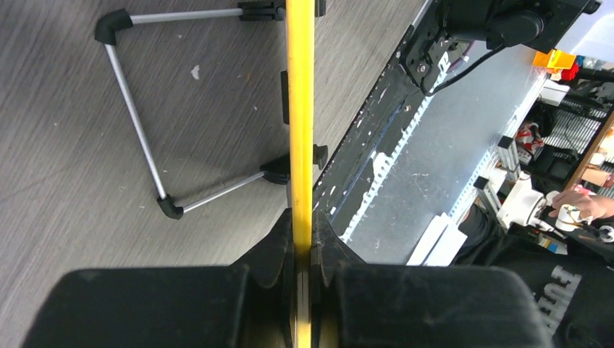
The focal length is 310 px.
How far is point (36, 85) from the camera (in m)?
0.183
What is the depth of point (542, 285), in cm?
97.3
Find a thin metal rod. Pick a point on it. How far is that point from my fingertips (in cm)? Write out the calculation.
Where the fingertips would meet: pixel (301, 213), depth ≈ 14.9 cm
Thin metal rod: pixel (109, 47), depth ≈ 19.6 cm
Ahead = object depth - fingertip depth = 19.6 - 14.9 = 4.7 cm
Right of the fingertips ≈ -12.2 cm
Down from the fingertips ≈ -9.9 cm
Total distance = √(ahead² + right² + down²) = √(4.7² + (-12.2)² + (-9.9)²) = 16.4 cm
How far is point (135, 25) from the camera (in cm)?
20.2
